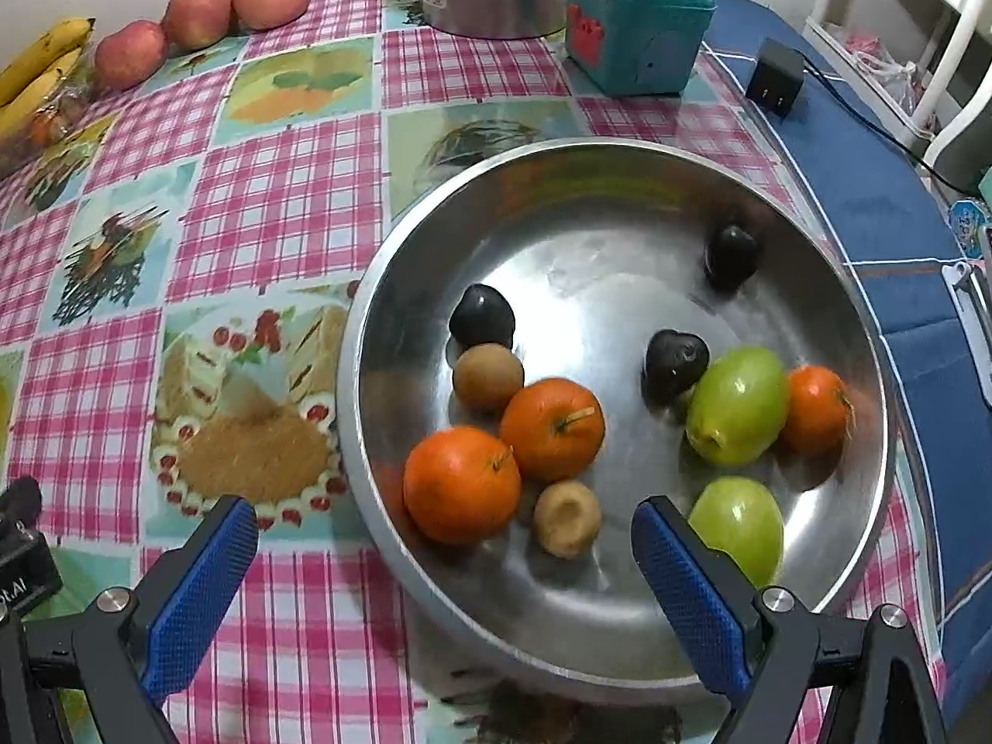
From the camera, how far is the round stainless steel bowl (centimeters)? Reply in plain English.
About 21.5 cm.

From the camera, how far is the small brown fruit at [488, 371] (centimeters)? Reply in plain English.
About 17.2 cm.

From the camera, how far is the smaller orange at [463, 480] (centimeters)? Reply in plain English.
About 14.0 cm.

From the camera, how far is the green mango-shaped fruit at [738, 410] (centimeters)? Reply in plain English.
About 14.3 cm.

